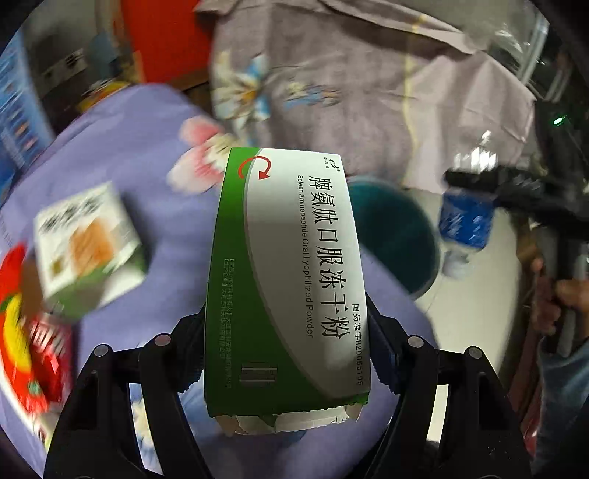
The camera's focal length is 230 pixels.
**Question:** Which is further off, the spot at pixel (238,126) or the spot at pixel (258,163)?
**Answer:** The spot at pixel (238,126).

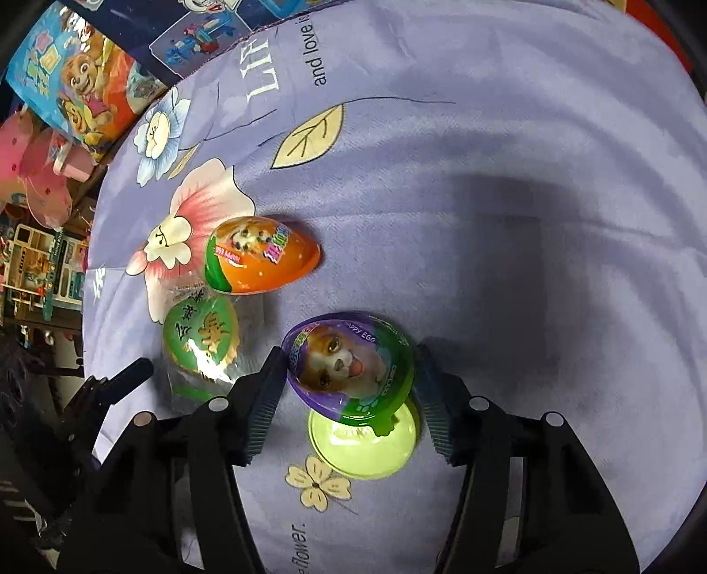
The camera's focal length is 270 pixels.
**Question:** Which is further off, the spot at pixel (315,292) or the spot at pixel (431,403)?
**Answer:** The spot at pixel (315,292).

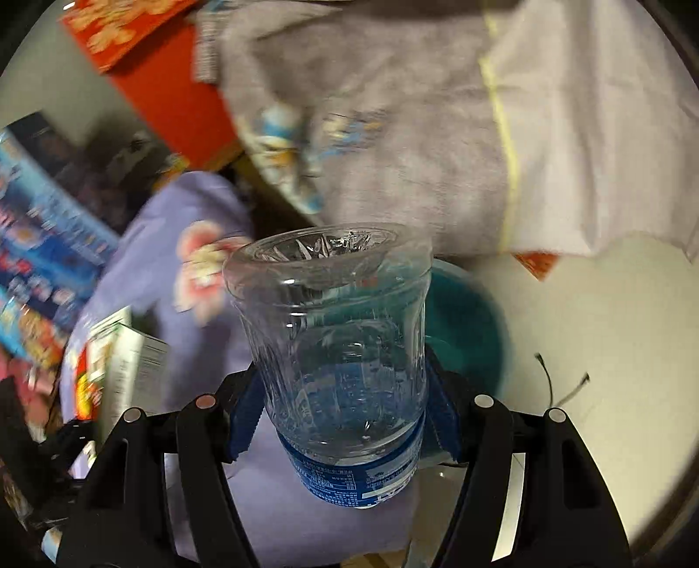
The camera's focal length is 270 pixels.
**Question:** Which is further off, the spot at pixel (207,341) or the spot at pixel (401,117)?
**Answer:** The spot at pixel (401,117).

